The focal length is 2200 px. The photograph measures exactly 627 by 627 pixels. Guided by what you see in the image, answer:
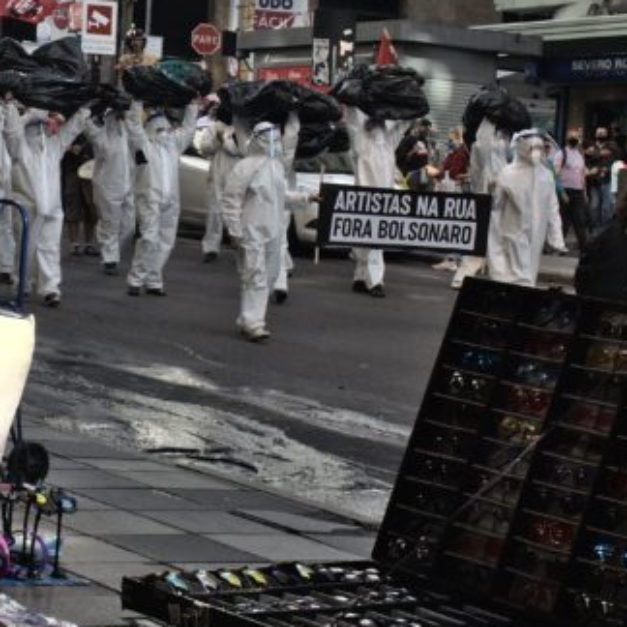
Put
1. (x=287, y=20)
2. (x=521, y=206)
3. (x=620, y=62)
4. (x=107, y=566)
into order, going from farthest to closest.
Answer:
(x=287, y=20) → (x=620, y=62) → (x=521, y=206) → (x=107, y=566)

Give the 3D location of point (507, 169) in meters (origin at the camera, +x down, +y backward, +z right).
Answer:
(-1.55, -23.78, 2.09)

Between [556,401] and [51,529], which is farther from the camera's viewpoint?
[51,529]

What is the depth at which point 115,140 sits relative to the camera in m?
26.0

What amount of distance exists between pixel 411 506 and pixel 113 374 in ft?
38.1

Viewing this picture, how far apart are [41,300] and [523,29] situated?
20797 millimetres

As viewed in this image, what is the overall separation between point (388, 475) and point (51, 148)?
9.82 m

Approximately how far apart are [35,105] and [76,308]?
216 cm

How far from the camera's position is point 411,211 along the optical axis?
9.76m

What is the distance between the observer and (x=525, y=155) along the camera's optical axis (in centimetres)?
2366

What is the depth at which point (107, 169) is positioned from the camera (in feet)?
84.4

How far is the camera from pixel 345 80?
24.3 meters

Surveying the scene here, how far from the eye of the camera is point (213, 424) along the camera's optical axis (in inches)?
574

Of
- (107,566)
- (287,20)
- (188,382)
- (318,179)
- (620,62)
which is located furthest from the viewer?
(287,20)

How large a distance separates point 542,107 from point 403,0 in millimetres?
21260

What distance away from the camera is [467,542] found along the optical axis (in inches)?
196

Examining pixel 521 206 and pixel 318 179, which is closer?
pixel 521 206

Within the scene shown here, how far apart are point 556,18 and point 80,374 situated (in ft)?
90.4

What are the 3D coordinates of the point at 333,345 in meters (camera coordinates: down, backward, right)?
(0.28, -19.50, 0.18)

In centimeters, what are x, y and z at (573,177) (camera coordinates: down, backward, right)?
(-202, -3274, 385)

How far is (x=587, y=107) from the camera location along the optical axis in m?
39.8

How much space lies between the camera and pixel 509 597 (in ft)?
15.9

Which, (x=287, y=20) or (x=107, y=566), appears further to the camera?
(x=287, y=20)
